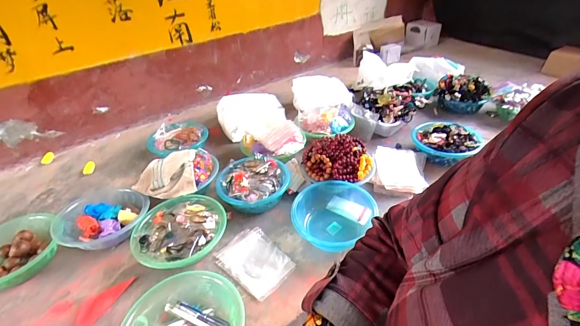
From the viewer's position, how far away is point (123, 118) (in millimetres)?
1426

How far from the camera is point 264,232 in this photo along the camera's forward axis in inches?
33.36

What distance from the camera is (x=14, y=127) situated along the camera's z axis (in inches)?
47.03

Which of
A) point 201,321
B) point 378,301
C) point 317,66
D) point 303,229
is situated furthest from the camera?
point 317,66

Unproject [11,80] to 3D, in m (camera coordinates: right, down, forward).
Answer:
(-1.090, -0.325, 1.171)

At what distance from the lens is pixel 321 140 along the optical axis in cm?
102.2

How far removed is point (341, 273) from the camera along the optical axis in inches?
13.91

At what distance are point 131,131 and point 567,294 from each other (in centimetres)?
160.1

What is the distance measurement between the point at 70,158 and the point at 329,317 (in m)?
1.343

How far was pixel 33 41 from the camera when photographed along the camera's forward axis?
45.09 inches

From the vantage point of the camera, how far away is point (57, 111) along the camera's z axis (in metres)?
1.240

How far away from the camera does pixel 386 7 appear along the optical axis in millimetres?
1980

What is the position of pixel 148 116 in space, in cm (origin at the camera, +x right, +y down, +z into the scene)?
(-70.4, -23.4, 149.1)

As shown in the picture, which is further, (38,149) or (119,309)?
(38,149)

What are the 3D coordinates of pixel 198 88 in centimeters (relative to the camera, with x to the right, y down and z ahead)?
(-50.1, -40.7, 163.2)

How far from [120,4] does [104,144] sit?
0.609 meters

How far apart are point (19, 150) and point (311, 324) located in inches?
58.59

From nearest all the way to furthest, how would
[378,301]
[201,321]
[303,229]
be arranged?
[378,301] → [201,321] → [303,229]

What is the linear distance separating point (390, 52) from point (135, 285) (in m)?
1.854

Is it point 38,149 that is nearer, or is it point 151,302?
point 151,302

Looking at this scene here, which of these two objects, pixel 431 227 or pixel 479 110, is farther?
pixel 479 110

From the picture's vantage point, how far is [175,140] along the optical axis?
1.156 meters

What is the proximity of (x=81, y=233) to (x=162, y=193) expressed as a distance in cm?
24.1
